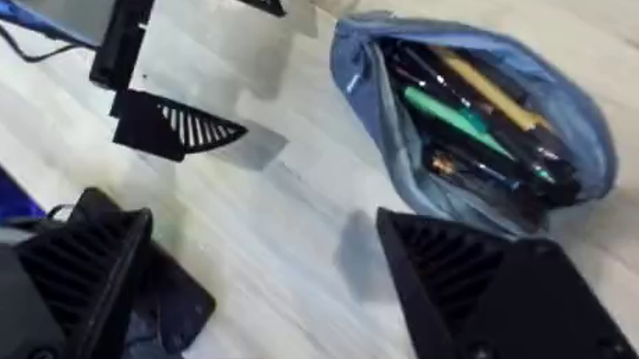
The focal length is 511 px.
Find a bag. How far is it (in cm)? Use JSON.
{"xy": [475, 140], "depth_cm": 38.0}
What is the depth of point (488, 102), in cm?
37.3
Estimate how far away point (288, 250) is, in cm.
47.8
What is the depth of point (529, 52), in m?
0.310
